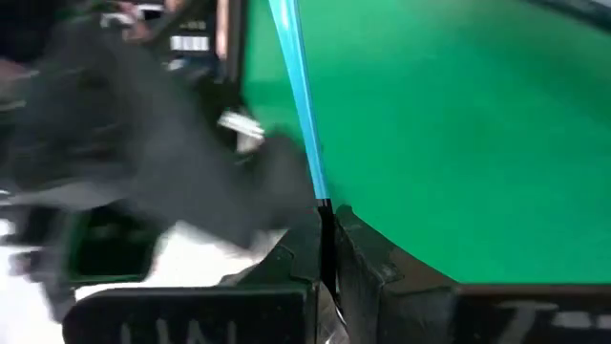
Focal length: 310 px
> Give me the depth of the spot at pixel x=169, y=304.
[1] 0.4 cm [2] 1.7 cm [3] 0.9 cm [4] 3.3 cm
[4] 3.3 cm
> delta depth the spot at pixel x=376, y=88 vs the spot at pixel x=112, y=167?
[1] 14.3 cm [2] 30.2 cm
[1] 14.3 cm
> Depth estimate for the spot at pixel x=260, y=65, please.
[1] 86.8 cm [2] 46.9 cm [3] 25.3 cm [4] 160.9 cm
[2] 46.9 cm
> Which is at a greater distance from the camera, the spot at pixel x=234, y=103 or the spot at pixel x=514, y=59?
[1] the spot at pixel x=514, y=59 [2] the spot at pixel x=234, y=103
[2] the spot at pixel x=234, y=103
> What depth would a depth sensor at the camera report for the spot at pixel x=376, y=123?
[1] 25.3 cm [2] 38.0 cm
[1] 25.3 cm
